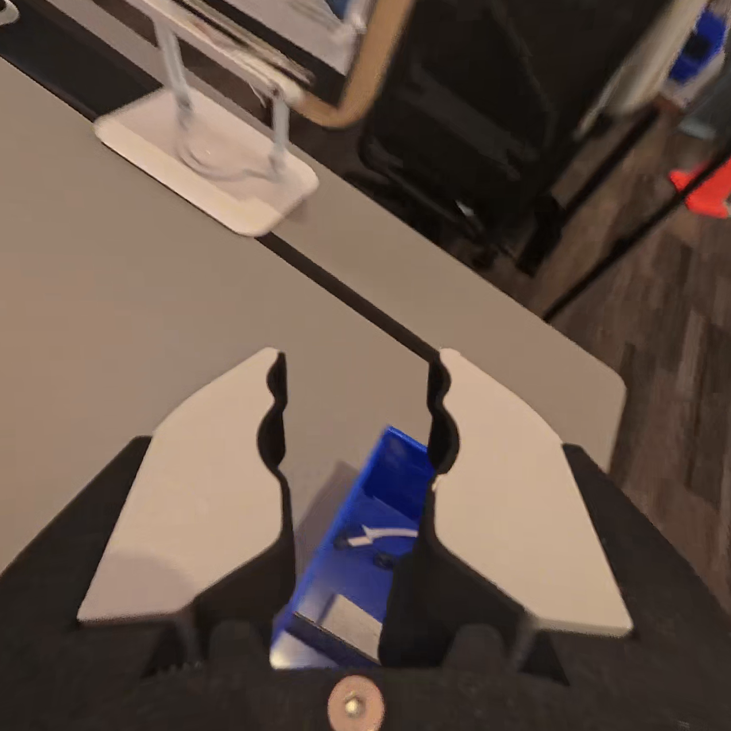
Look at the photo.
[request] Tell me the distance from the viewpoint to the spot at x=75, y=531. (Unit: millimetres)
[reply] 70 millimetres
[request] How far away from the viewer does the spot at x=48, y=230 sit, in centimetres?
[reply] 46.0 centimetres
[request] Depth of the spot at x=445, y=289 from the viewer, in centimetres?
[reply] 60.5 centimetres
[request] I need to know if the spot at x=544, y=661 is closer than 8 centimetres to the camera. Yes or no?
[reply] yes
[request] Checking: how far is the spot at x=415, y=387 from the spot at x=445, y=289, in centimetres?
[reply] 16.2 centimetres
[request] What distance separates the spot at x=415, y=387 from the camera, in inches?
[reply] 20.0 inches
